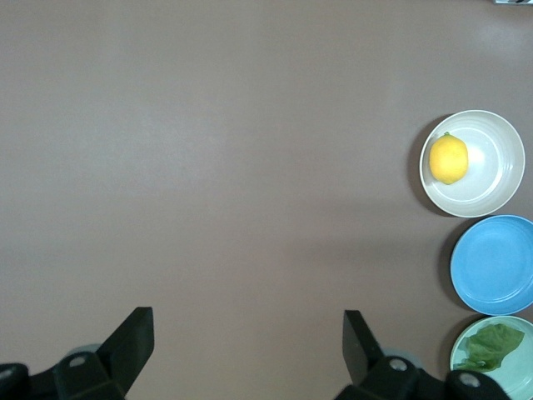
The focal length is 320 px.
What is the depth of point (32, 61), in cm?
57.5
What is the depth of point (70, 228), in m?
0.61
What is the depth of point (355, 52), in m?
0.59
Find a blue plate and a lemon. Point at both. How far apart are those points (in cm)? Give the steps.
Blue plate: pixel (493, 253), depth ≈ 62.5 cm
Lemon: pixel (448, 153), depth ≈ 55.2 cm
Offset across the image ≈ 22.5 cm
Depth offset = 62.5 - 55.2 = 7.3 cm
Straight-line distance = √(offset across the image² + depth offset²) = √(22.5² + 7.3²) = 23.7 cm
